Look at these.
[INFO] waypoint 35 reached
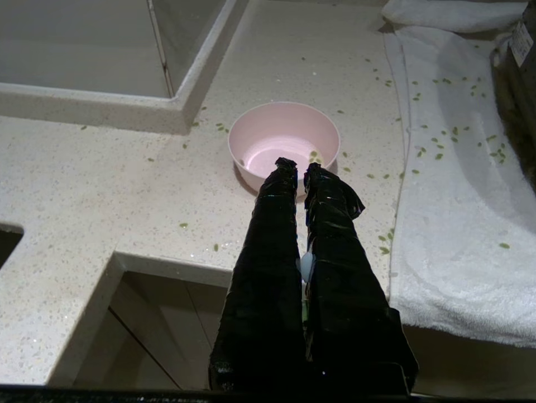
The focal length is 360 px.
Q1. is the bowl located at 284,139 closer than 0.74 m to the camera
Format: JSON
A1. {"estimate": true}

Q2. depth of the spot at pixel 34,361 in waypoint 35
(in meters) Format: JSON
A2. {"estimate_m": 0.292}

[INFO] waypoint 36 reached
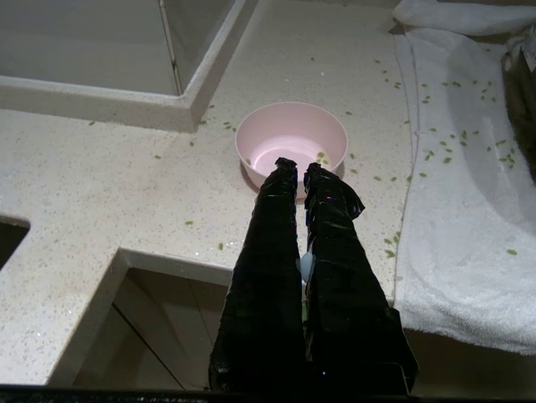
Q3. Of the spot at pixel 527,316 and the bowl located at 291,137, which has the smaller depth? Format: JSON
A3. {"estimate": "spot at pixel 527,316"}

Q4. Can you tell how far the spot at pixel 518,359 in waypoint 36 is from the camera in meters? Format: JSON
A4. {"estimate_m": 0.371}

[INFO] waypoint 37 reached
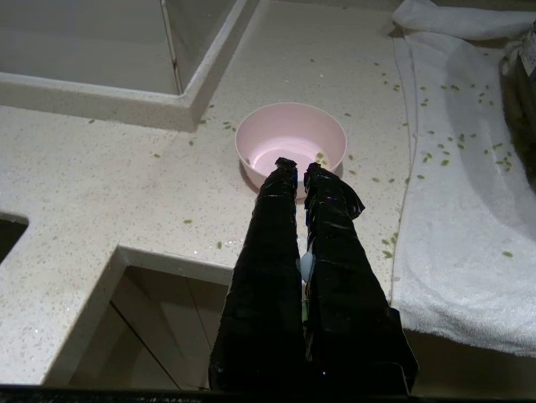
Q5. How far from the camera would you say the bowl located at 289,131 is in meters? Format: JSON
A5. {"estimate_m": 0.455}

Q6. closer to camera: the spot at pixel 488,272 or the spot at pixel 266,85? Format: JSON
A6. {"estimate": "spot at pixel 488,272"}

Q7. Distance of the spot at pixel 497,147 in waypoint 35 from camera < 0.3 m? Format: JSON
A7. {"estimate": false}

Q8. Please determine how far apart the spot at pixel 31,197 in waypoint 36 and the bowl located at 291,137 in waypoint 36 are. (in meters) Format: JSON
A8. {"estimate_m": 0.311}

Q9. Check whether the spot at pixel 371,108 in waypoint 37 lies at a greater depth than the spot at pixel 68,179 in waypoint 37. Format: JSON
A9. {"estimate": true}

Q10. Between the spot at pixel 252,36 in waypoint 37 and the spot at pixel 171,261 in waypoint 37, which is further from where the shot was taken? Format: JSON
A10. {"estimate": "spot at pixel 252,36 in waypoint 37"}

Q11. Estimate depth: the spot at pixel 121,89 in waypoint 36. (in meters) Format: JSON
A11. {"estimate_m": 0.448}

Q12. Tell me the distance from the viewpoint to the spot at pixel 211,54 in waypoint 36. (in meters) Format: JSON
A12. {"estimate_m": 0.512}

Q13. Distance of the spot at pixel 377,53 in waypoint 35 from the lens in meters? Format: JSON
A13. {"estimate_m": 0.596}

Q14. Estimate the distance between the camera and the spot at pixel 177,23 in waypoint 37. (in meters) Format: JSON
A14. {"estimate_m": 0.400}

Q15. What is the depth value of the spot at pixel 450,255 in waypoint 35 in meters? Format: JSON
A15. {"estimate_m": 0.359}

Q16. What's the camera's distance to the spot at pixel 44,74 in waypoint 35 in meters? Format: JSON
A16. {"estimate_m": 0.440}

